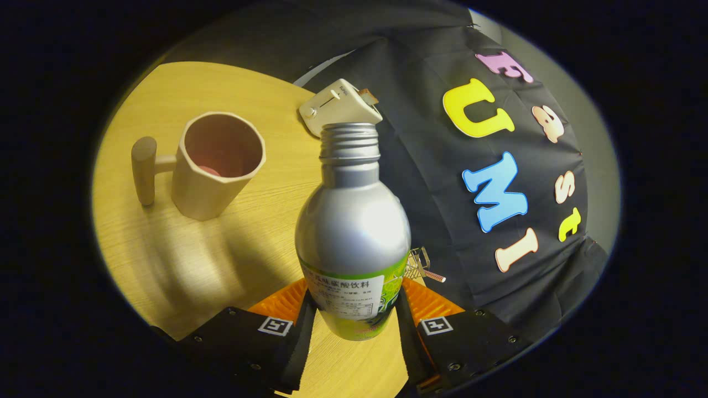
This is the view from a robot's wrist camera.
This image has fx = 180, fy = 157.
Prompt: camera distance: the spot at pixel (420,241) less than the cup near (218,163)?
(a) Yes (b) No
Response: (b)

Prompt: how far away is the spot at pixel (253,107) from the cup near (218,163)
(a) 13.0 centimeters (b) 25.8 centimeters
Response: (b)

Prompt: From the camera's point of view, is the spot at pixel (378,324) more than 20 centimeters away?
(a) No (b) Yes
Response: (a)

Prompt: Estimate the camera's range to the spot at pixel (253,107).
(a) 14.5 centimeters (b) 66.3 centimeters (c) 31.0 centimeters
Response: (c)

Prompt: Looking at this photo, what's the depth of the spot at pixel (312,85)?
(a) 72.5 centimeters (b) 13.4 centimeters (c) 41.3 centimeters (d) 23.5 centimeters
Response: (a)

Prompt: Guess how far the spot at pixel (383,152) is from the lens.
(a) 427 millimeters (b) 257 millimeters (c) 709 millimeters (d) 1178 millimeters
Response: (c)

